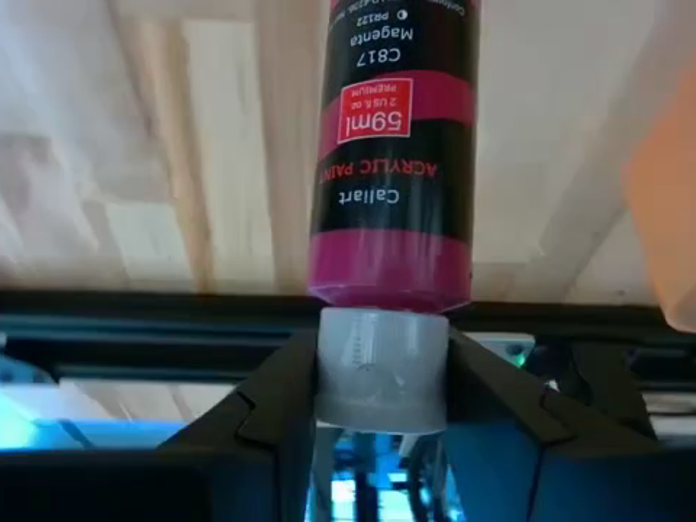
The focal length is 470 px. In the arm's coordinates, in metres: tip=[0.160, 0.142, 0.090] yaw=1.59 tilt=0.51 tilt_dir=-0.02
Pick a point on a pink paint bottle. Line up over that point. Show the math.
Pink paint bottle: at (392, 219)
Where the gripper would land: (365, 105)
Gap right in the image ≈ 0.001 m
Gap up in the image ≈ 0.037 m (measured in the arm's xy plane; from this camera angle, the point appears below the landing spot)
Image right, in the arm's axes = (cos(yaw), sin(yaw)) = (cos(1.59), sin(1.59)) = (-0.019, 1.000)
Image up, in the arm's axes = (-sin(yaw), cos(yaw)) = (-1.000, -0.019)
Move = gap right · image right + gap up · image up = 0.001 · (-0.019, 1.000) + 0.037 · (-1.000, -0.019) = (-0.037, 0.000) m
Goal = tip + move = (0.160, 0.142) + (-0.037, 0.000) = (0.123, 0.142) m
Distance to move = √((-0.037)² + 0.000²) = 0.037 m
Already lined up (within 0.02 m)? 0.037 ≥ 0.02, so no
